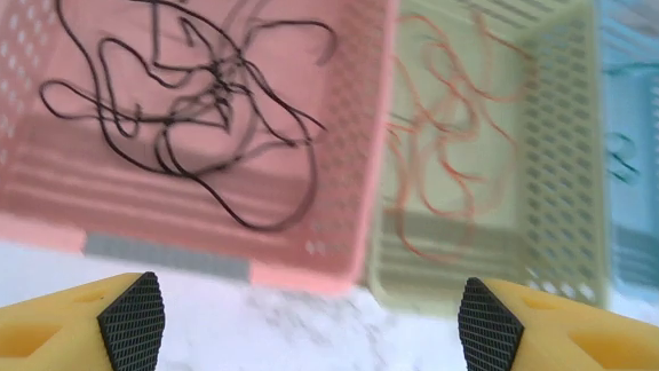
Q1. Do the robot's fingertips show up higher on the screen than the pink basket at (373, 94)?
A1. no

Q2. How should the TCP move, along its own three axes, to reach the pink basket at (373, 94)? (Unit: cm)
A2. right: 3.8, down: 3.1 and forward: 20.8

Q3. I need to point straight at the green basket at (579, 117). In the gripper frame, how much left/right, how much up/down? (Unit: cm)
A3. right: 22.9 and down: 8.1

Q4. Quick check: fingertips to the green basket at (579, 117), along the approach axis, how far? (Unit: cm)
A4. 29.0

